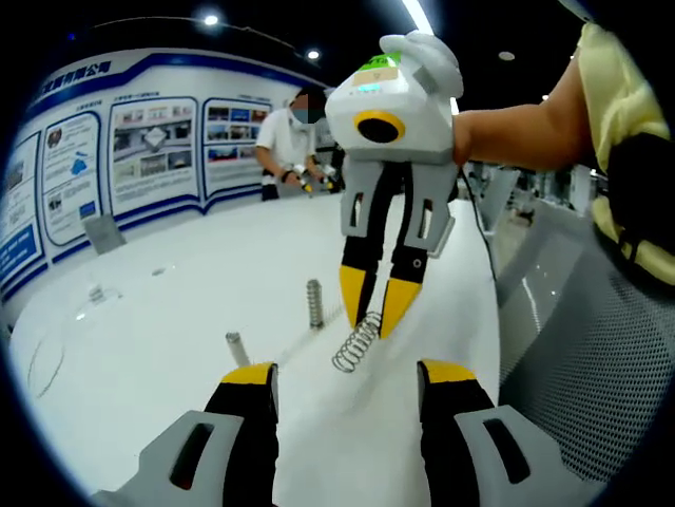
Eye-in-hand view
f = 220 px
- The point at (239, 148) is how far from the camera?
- about 208.0 cm
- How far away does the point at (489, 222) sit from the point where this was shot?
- about 98.2 cm
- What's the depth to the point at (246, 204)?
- about 236.5 cm
